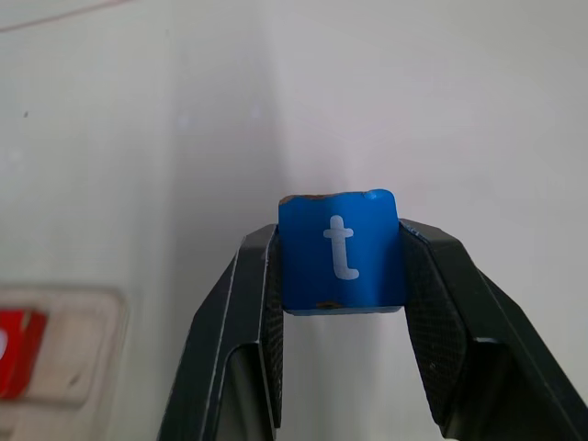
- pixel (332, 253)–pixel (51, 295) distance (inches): 4.8
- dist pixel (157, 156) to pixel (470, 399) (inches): 5.9
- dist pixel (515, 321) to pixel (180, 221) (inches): 4.9
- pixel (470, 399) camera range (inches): 2.5
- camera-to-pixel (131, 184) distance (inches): 6.3
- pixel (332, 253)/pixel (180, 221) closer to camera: pixel (332, 253)
